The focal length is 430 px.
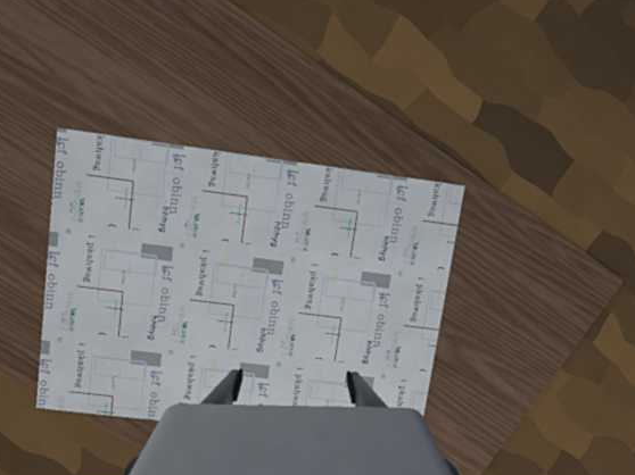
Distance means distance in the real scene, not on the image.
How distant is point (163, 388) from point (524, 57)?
0.36 meters

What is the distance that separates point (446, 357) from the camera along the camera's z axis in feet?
1.11

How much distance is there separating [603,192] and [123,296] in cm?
37.2

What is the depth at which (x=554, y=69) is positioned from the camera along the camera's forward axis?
0.32m

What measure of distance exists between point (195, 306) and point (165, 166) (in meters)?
0.10

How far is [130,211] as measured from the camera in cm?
30.5

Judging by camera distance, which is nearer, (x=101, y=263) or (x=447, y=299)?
(x=101, y=263)

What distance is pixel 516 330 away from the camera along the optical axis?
34.2 cm

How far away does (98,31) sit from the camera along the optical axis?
28.8cm

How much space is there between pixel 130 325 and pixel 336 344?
0.16 m

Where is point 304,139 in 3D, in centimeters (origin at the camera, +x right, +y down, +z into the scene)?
(-1.0, -7.1, 30.9)

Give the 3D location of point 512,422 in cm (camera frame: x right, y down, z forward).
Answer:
(15.7, 14.9, 35.2)

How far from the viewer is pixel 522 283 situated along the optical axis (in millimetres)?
337

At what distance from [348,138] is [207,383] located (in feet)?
0.70

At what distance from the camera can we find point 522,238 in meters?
0.33

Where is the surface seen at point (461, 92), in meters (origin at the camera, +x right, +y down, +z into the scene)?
(0.106, -0.107, 0.317)

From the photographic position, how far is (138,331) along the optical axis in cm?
31.6

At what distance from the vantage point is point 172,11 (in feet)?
0.95

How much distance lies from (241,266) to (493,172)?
202 mm
